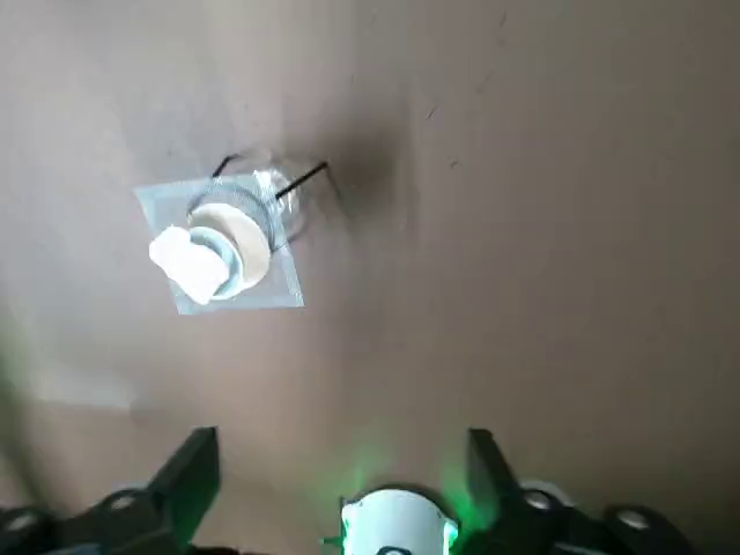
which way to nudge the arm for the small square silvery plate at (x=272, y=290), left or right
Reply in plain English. To center on the small square silvery plate at (x=272, y=290), the arm must translate left.
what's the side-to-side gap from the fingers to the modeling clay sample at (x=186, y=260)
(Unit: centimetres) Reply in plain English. The side-to-side move that centers the gripper on the modeling clay sample at (x=186, y=260) is 15.5 centimeters to the left.
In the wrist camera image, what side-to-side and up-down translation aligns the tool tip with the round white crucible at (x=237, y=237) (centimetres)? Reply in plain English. The sideways and vertical offset from the gripper's axis to the round white crucible at (x=237, y=237) is 10.7 centimeters to the left and 6.4 centimeters up.
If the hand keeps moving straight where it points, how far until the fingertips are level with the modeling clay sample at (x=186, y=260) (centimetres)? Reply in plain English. Along the tool axis, the modeling clay sample at (x=186, y=260) sits beyond the tool tip by 24.4 centimeters.
